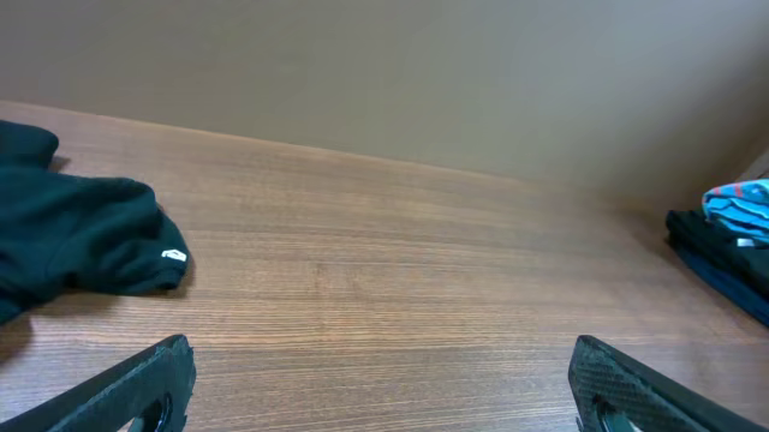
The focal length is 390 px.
Relative to the jaws, the side-to-side position of the black garment near (72, 234) is 22.7 cm left.
Measured along the approach axis, the fingertips are short of the black garment near (72, 234) by 17.5 cm.
